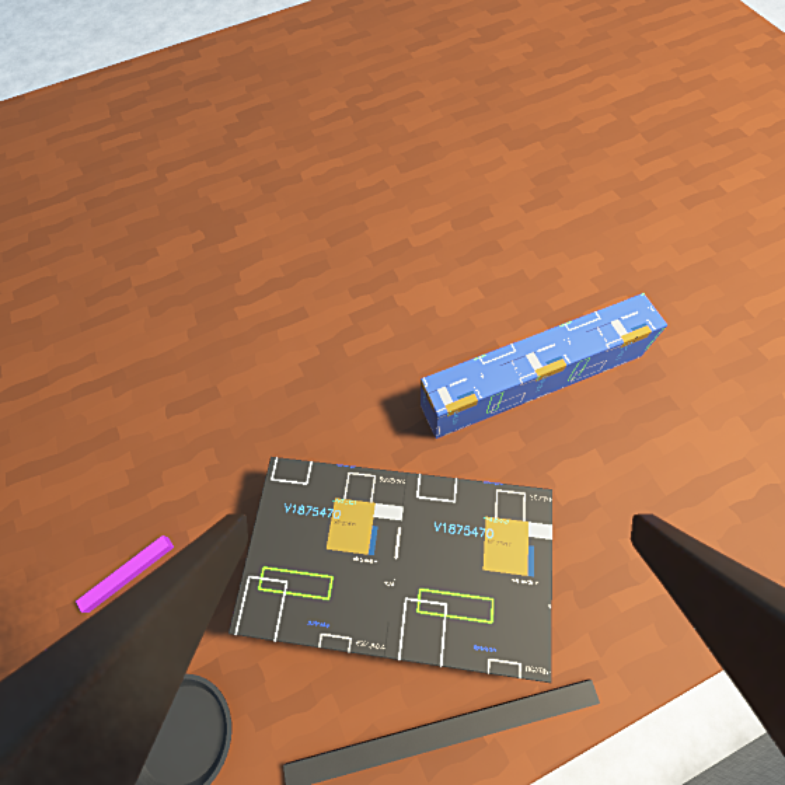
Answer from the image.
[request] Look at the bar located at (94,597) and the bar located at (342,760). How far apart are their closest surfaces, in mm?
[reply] 203 millimeters
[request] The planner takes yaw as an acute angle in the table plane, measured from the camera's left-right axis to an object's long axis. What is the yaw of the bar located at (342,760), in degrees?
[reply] 14°
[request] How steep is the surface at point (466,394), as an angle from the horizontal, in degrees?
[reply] 1°
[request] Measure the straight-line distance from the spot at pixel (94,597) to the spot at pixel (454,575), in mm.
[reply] 318 millimeters
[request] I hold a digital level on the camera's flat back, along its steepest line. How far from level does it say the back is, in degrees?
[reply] 24°
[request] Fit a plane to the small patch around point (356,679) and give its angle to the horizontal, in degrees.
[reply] 0°
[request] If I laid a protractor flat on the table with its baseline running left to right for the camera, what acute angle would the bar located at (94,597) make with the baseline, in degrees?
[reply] 40°
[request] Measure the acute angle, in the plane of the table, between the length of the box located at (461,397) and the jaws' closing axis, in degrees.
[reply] 22°
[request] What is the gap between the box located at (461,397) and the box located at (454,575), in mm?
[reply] 52 millimeters
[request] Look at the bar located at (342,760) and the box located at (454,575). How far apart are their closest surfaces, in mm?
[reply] 12 millimeters
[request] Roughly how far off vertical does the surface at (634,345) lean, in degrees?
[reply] 1°
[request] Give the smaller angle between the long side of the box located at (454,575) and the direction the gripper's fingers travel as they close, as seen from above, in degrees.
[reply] 7°
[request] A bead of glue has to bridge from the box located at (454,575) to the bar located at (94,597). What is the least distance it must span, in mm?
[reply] 89 millimeters
